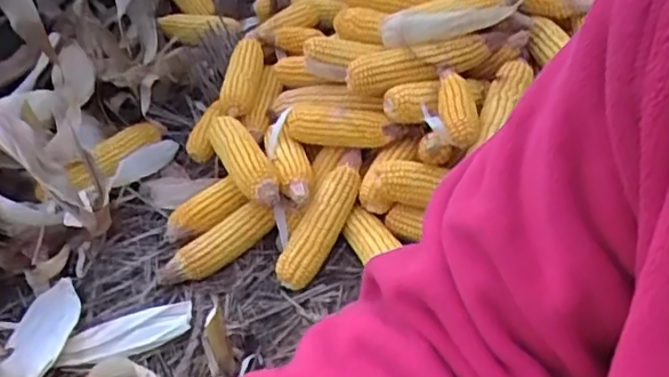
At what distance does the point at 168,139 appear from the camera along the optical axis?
1.071 meters

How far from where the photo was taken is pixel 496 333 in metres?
0.311

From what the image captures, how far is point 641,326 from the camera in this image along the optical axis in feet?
0.804

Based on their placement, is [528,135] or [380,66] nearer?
[528,135]

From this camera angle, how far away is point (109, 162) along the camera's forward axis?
0.990 metres

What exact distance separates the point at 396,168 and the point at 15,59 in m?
0.767

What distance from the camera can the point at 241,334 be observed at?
834 mm

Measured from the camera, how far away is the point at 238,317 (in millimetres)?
892

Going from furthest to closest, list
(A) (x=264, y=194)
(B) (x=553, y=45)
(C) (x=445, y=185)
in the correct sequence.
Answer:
(B) (x=553, y=45), (A) (x=264, y=194), (C) (x=445, y=185)

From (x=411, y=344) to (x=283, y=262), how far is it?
1.912ft

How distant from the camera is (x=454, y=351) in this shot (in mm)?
316

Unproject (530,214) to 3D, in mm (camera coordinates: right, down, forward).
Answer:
(83, 11, 285)

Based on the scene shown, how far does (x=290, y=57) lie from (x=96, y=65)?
0.297m

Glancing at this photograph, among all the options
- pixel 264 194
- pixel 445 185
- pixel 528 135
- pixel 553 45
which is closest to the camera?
pixel 528 135

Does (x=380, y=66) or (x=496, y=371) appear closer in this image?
(x=496, y=371)

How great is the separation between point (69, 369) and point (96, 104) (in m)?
0.463

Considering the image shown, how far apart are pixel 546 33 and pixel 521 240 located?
774 mm

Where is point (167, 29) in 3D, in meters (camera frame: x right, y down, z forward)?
(-0.288, -0.274, 1.163)

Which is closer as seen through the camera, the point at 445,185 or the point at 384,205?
the point at 445,185

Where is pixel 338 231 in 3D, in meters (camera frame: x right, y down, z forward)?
(0.005, 0.058, 0.921)

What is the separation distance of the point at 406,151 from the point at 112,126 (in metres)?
0.514

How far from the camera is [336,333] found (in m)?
0.334

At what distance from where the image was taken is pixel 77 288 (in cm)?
90.8
